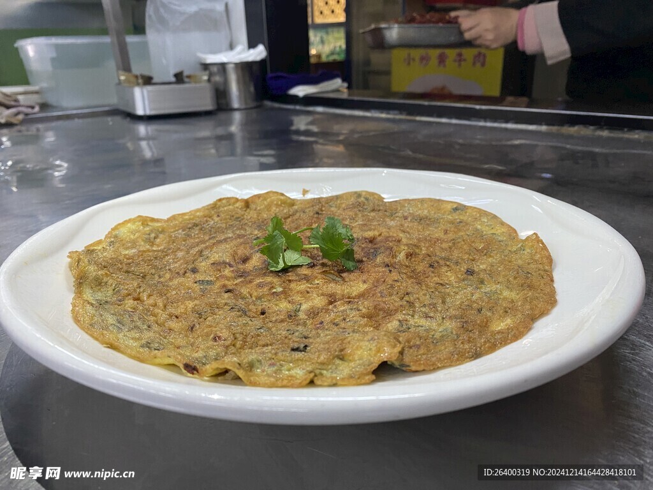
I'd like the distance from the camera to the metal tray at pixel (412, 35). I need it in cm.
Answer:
161.9 cm
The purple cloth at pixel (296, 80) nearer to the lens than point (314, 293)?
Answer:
no
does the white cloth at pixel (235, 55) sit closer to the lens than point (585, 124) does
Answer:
no
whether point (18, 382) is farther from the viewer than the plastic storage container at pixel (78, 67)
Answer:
no
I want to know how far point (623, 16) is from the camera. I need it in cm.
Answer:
153.7 cm
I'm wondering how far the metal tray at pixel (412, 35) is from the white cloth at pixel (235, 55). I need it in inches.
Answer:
19.2 in
